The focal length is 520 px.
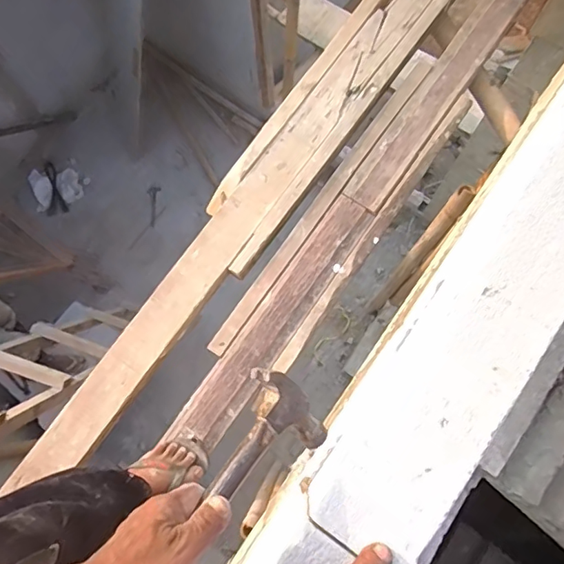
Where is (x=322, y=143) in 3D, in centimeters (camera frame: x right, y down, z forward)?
(9.5, -32.9, 123.6)

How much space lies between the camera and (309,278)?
1178mm

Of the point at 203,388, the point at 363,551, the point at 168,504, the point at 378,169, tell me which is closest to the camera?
the point at 168,504

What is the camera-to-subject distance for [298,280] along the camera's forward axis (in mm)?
1177

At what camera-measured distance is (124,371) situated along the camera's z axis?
3.644 ft

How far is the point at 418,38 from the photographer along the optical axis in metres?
1.320

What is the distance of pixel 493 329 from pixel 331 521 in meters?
0.234

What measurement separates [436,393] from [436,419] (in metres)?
0.024

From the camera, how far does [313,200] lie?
122.9 cm

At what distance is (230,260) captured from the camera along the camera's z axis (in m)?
1.177

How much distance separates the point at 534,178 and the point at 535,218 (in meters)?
0.043

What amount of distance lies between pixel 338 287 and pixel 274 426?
73.3 centimetres

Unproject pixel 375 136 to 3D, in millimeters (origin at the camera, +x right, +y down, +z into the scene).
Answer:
(226, -352, 1262)

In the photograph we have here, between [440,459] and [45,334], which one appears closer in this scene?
[440,459]

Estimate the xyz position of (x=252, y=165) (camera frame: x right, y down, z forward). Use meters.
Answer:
(-0.071, -0.276, 1.236)

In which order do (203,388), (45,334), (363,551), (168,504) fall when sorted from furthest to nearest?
1. (45,334)
2. (203,388)
3. (363,551)
4. (168,504)

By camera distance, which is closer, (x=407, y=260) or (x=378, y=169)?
(x=378, y=169)

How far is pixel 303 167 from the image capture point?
1226 mm

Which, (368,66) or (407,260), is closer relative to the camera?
(368,66)

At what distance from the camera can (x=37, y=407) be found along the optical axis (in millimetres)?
1652

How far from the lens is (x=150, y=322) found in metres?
1.150

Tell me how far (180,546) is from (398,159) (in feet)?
3.440

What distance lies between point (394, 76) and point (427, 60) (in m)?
0.096
